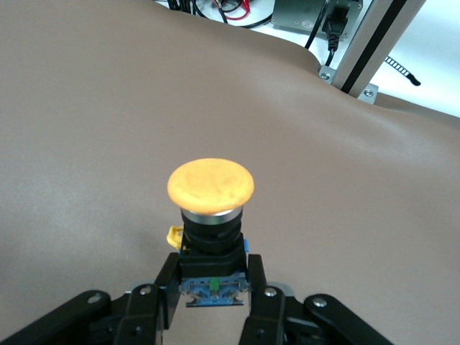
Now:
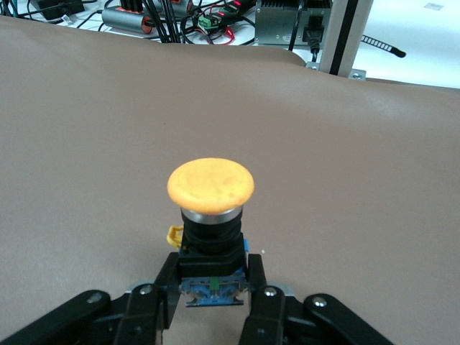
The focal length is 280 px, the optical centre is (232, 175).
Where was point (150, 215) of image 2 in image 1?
[156, 234]
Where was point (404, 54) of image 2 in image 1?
[419, 83]
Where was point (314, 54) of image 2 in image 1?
[331, 53]
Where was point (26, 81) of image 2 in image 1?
[21, 48]
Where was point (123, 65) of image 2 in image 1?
[128, 38]
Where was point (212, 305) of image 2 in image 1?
moved
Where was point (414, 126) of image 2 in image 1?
[407, 163]
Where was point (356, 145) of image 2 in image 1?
[349, 178]
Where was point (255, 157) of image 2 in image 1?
[255, 181]
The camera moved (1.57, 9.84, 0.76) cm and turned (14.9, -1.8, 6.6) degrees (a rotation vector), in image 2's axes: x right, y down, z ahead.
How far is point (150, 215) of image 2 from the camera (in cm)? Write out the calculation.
Match in image 1: (156, 234)
Lens distortion: small
Without the rotation = (156, 234) rotated by (-14.9, 1.8, -6.6) degrees = (171, 324)
Parallax in y = 324 - 215 = 109 px
Pixels from centre = 324 - 175 = 149 px
Depth = (focal length * move down - pixels from centre * move ahead) / parallax = (280 * 9.84 - 149 * 0.76) / 109 = (2755.2 - 113.24) / 109 = 2641.96 / 109 = 24.2 cm
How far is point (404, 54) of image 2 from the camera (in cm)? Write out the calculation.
Match in image 1: (419, 83)
Lens distortion: small
Without the rotation = (419, 83) rotated by (-14.9, 1.8, -6.6) degrees = (413, 138)
Parallax in y = 138 - 54 = 84 px
Pixels from centre = 138 - 175 = -37 px
Depth = (focal length * move down - pixels from centre * move ahead) / parallax = (280 * 9.84 - (-37) * 0.76) / 84 = (2755.2 - (-28.12)) / 84 = 2783.32 / 84 = 33.1 cm
